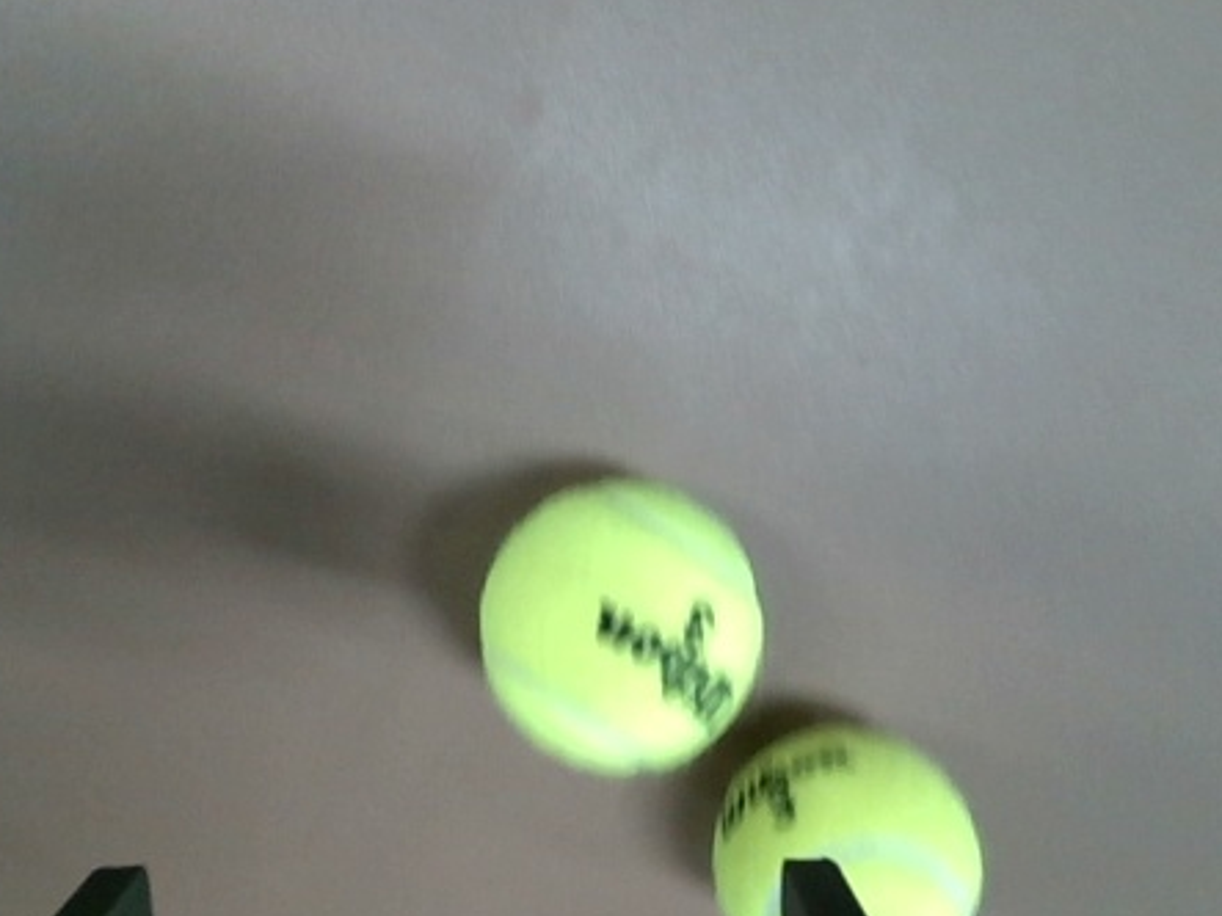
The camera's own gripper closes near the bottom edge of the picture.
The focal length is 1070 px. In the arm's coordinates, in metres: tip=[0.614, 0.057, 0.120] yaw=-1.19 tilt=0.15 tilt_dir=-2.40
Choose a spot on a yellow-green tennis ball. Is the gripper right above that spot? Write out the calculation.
Yellow-green tennis ball: at (622, 630)
Spot straight below the gripper: (468, 599)
Offset right in the image ≈ 0.033 m
Offset up in the image ≈ 0.013 m, ignoring height (the point only appears below the landing spot because of the viewpoint)
Image right, in the arm's axes = (cos(yaw), sin(yaw)) = (cos(-1.19), sin(-1.19)) = (0.372, -0.928)
Image up, in the arm's axes = (-sin(yaw), cos(yaw)) = (0.928, 0.372)
Move = offset right · image right + offset up · image up = 0.033 · (0.372, -0.928) + 0.013 · (0.928, 0.372) = (0.024, -0.026) m
Target = tip + move = (0.614, 0.057) + (0.024, -0.026) = (0.638, 0.031) m
Length of the move = √(0.024² + (-0.026)²) = 0.035 m
Lined up (within 0.02 m)? 0.035 ≥ 0.02, so no
